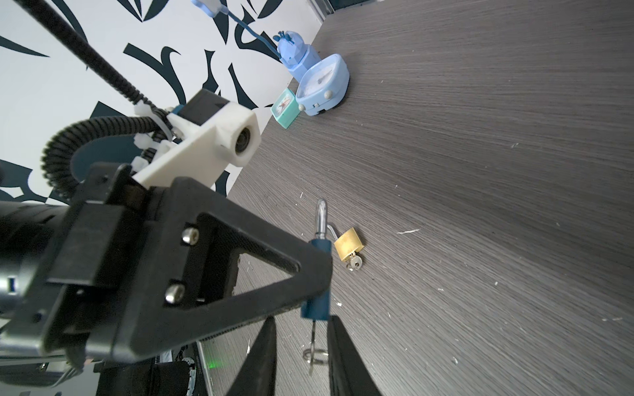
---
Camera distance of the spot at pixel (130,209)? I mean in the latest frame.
9.2 centimeters
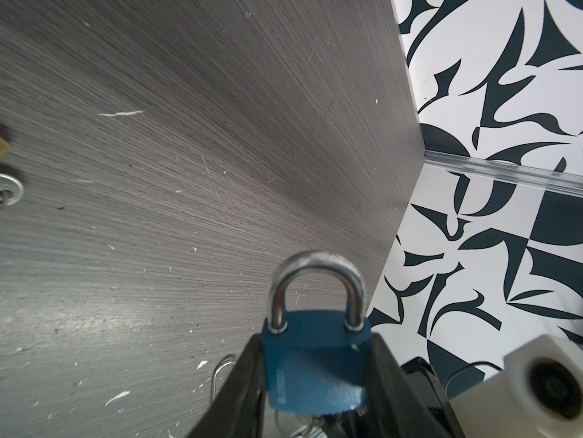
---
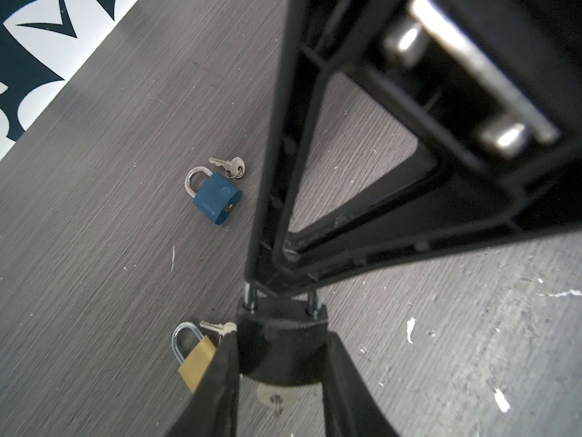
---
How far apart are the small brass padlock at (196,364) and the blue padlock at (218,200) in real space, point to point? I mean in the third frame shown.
13.1 centimeters
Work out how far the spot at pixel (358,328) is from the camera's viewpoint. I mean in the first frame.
25.0 centimeters
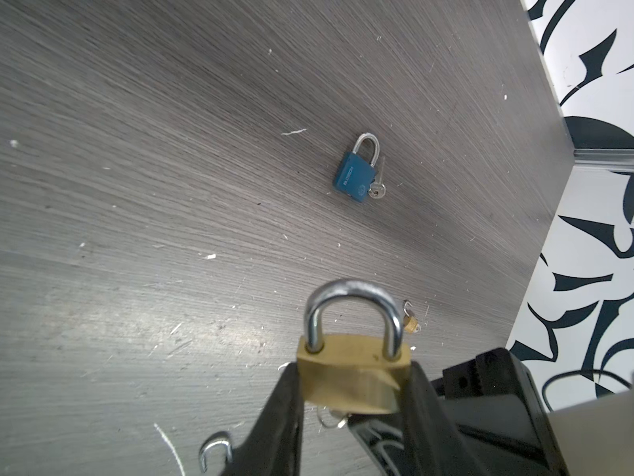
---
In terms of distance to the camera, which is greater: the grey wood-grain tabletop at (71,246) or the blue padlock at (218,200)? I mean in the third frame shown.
The grey wood-grain tabletop
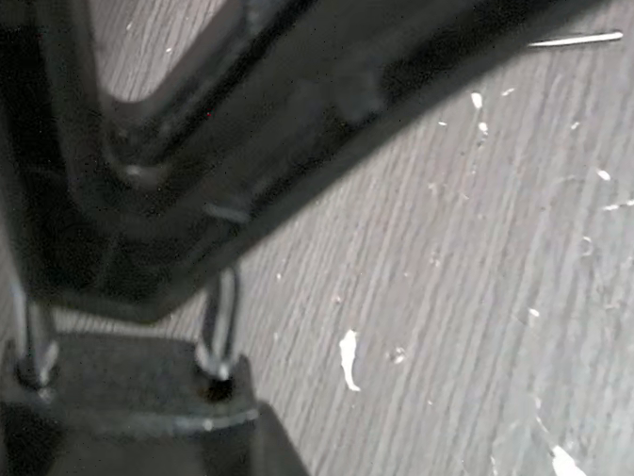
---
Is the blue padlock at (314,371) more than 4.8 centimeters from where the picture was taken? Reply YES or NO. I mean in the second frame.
YES
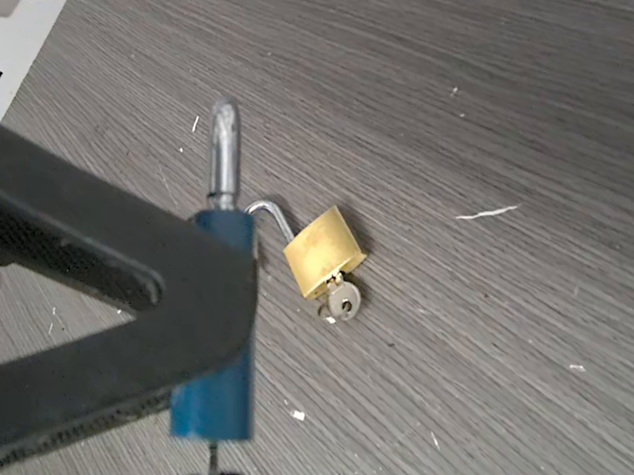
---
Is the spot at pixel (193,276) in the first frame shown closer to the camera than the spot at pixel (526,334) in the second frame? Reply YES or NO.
YES
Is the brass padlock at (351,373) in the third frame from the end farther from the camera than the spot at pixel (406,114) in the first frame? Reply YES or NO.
NO
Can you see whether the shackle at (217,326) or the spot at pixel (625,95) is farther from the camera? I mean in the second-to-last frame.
The spot at pixel (625,95)
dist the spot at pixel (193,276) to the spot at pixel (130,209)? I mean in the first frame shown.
3.7 centimeters
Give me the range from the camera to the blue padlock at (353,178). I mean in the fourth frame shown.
25.3 centimeters
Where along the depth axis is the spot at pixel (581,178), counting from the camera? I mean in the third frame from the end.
60.2 centimeters
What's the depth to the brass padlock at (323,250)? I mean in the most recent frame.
27.8 centimeters
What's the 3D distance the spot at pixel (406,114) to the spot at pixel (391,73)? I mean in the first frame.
8.6 centimeters
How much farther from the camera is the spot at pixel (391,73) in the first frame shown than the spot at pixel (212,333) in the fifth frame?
25.7 centimeters
